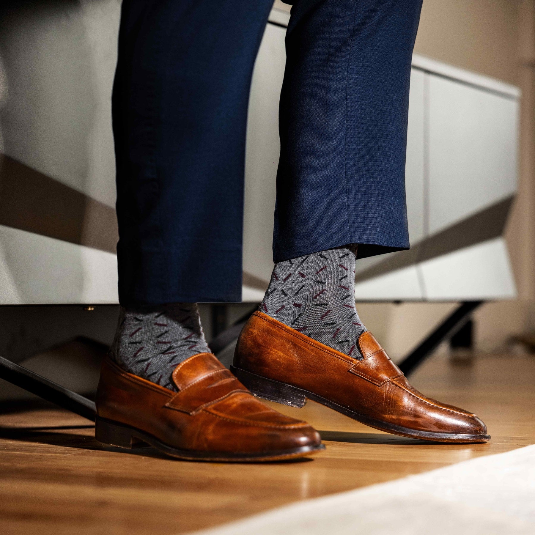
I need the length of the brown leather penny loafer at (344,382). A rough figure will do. around 28 cm
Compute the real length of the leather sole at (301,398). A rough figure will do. around 29 cm
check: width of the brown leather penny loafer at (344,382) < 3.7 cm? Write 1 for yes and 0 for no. 0
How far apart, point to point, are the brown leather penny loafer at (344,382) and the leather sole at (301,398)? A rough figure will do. around 6 cm
